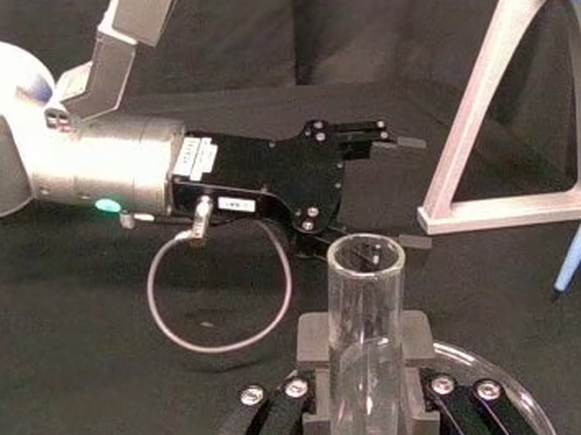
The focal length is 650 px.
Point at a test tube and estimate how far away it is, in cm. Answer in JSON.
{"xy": [378, 396], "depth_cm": 13.9}
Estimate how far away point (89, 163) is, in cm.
35.7
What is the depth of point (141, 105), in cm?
76.7
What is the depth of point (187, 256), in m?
0.49
